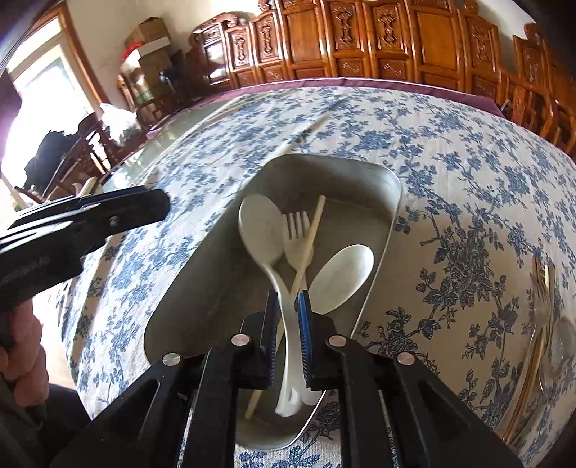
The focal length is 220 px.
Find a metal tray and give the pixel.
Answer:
(392,202)

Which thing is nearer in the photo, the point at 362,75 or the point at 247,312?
the point at 247,312

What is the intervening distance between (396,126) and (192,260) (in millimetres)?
344

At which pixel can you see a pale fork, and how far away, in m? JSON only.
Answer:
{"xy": [296, 234], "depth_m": 0.190}

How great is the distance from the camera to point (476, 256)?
0.474 ft

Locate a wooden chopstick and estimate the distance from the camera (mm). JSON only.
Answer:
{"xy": [313, 230], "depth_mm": 192}

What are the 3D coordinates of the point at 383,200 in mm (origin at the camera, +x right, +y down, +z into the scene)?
(84, -37, 176)

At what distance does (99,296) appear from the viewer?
0.233 metres

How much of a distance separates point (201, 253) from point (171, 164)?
13.65 inches

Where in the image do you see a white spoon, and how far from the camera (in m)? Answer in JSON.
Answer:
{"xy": [342, 277], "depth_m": 0.151}

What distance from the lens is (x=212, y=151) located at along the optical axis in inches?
14.77

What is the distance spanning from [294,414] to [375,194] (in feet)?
0.604

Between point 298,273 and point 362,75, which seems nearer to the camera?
point 298,273

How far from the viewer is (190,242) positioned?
242 millimetres

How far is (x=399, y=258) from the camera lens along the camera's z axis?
168 millimetres

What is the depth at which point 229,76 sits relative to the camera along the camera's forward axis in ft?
3.935

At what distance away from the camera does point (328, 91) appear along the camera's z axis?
447 millimetres

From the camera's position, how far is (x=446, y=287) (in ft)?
0.462

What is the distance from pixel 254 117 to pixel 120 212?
1.419 ft

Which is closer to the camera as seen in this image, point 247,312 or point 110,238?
point 247,312

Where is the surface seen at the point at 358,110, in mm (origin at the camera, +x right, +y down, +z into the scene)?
(134, -248, 346)
